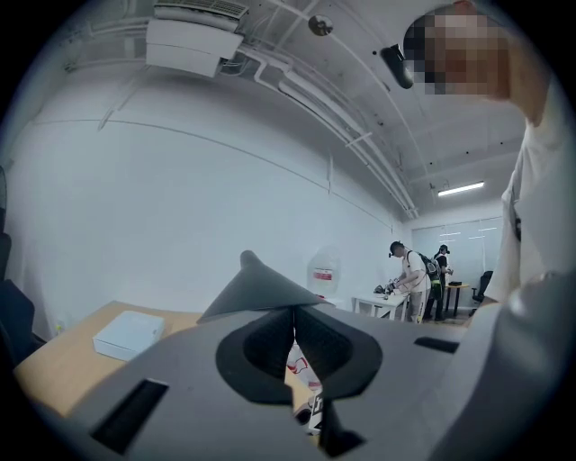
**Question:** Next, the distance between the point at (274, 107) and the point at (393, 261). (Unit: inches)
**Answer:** 156.8 inches or so.

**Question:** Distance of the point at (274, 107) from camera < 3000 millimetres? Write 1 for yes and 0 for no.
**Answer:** 1

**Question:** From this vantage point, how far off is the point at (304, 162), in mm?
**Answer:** The point at (304, 162) sits about 1562 millimetres away.

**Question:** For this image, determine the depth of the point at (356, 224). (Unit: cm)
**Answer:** It's about 202.2 centimetres away.

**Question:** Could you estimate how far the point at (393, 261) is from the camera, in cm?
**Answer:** The depth is 290.0 centimetres.

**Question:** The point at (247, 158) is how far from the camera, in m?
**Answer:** Around 1.151 metres.

